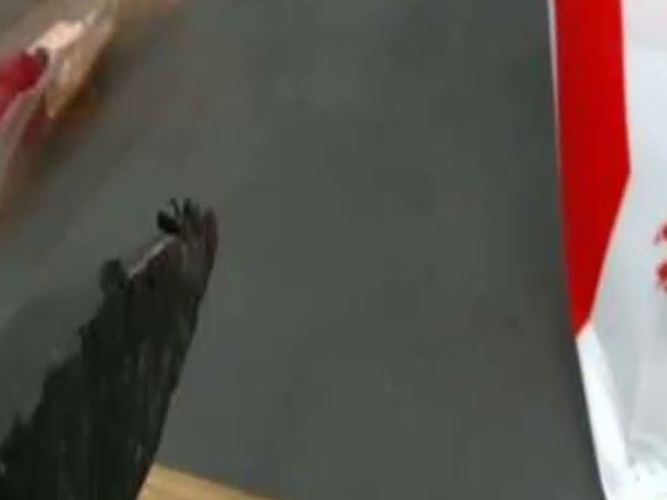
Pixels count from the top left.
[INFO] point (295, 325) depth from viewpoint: 28.4 cm
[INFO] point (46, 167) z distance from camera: 35.2 cm
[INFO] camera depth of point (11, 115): 32.3 cm
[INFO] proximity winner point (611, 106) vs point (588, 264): point (611, 106)
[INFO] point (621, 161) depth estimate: 19.7 cm
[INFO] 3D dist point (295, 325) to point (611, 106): 13.7 cm
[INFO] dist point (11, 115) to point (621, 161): 24.8 cm
